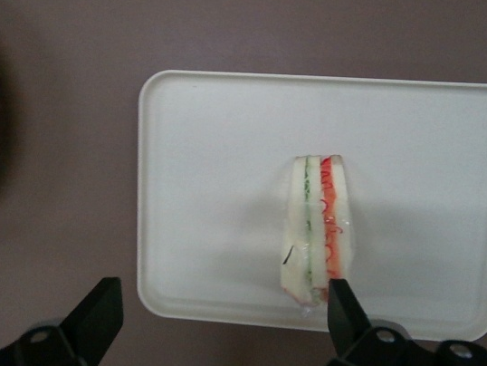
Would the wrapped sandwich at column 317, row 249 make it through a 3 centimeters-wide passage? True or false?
False
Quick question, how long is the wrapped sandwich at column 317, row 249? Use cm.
13.9 centimeters
